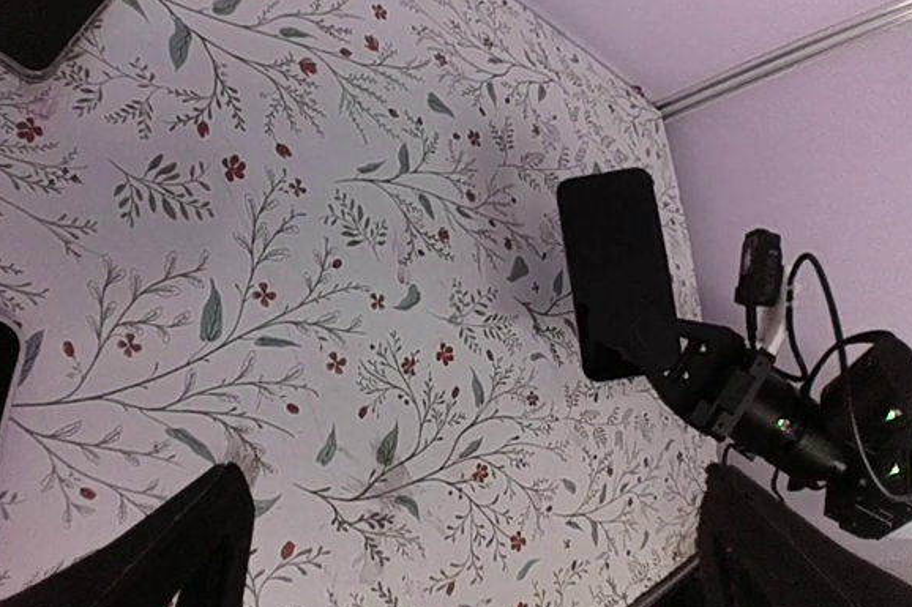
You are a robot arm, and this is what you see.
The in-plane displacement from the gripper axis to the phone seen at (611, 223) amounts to 0.10 metres right and 0.07 metres down.
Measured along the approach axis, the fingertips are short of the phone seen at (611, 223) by 0.28 metres.
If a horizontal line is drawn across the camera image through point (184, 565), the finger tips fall above it.
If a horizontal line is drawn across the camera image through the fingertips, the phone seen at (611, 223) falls above it.
